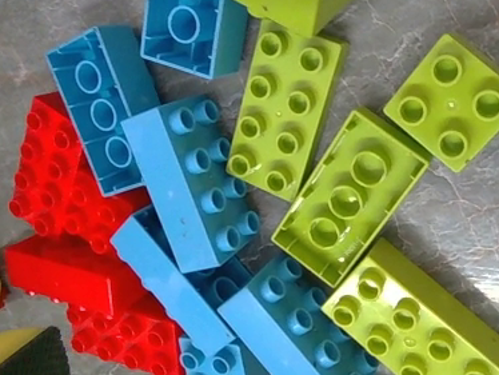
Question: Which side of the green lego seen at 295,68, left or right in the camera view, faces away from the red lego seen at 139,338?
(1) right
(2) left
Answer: 1

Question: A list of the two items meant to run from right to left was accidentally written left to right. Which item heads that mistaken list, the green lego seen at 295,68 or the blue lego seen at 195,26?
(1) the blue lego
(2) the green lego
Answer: 1

